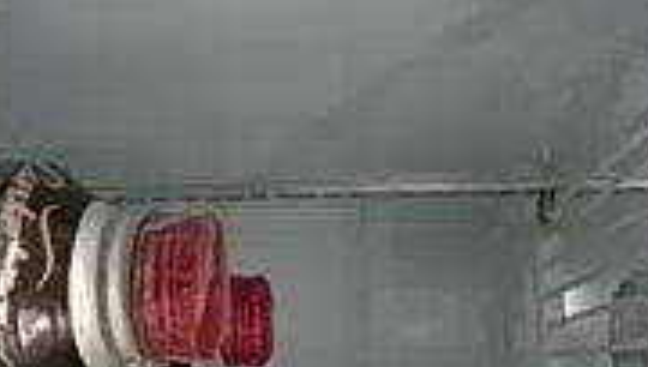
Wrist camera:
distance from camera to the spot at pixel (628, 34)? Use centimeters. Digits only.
27.0
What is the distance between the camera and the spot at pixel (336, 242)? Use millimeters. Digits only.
472
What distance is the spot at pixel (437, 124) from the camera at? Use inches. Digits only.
13.8
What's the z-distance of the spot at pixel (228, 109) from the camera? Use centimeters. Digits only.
32.7
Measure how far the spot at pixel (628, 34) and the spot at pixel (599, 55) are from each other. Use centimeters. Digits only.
1.8
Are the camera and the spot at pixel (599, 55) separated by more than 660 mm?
Nope
